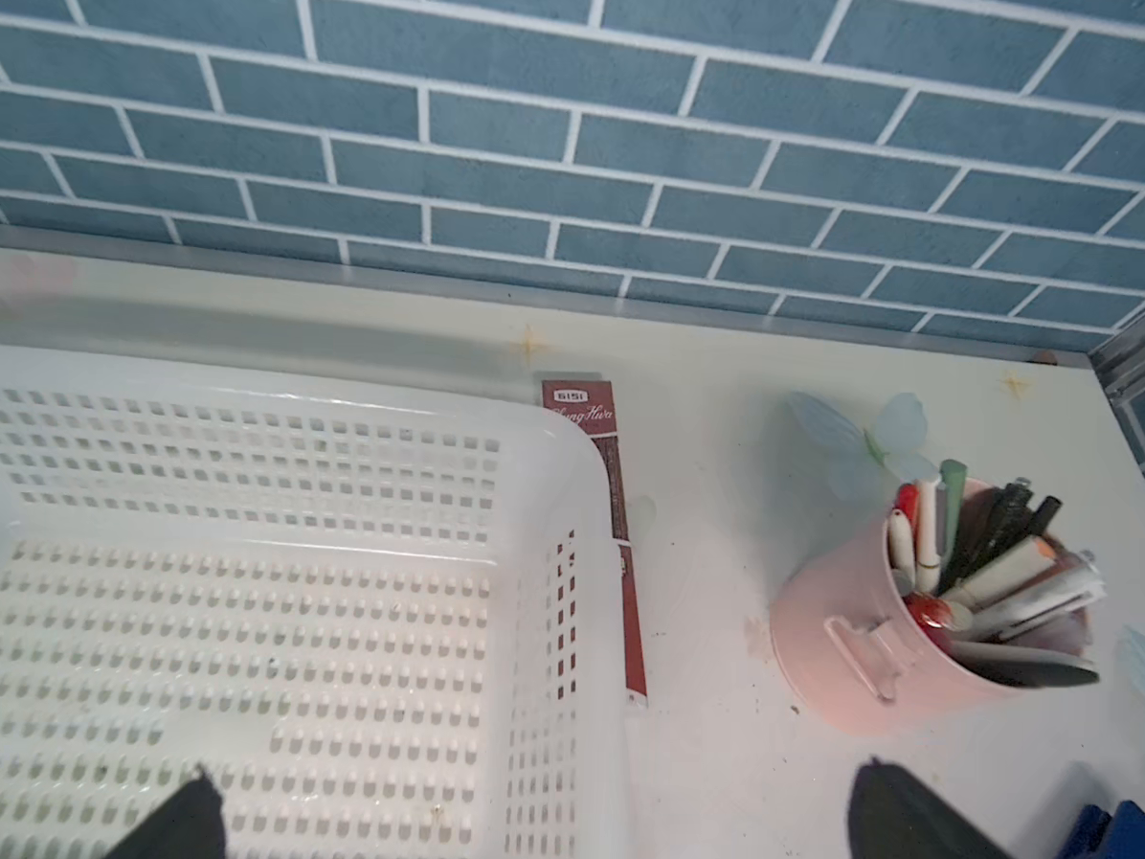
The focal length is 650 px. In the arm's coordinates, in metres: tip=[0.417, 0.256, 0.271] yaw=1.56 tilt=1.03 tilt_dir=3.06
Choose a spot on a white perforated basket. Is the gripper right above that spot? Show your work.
White perforated basket: at (34, 577)
Spot straight below the gripper: (470, 844)
Error right in the image ~ -0.237 m
Error up in the image ~ 0.110 m
Image right, in the arm's axes = (cos(yaw), sin(yaw)) = (cos(1.56), sin(1.56)) = (0.011, 1.000)
Image up, in the arm's axes = (-sin(yaw), cos(yaw)) = (-1.000, 0.011)
Move = error right * image right + error up * image up = -0.237 * (0.011, 1.000) + 0.110 * (-1.000, 0.011) = (-0.113, -0.236) m
Target = tip + move = (0.417, 0.256) + (-0.113, -0.236) = (0.304, 0.020) m
Distance to move = sqrt((-0.113)**2 + (-0.236)**2) = 0.262 m
Lined up (within 0.02 m)? 0.262 >= 0.02, so no
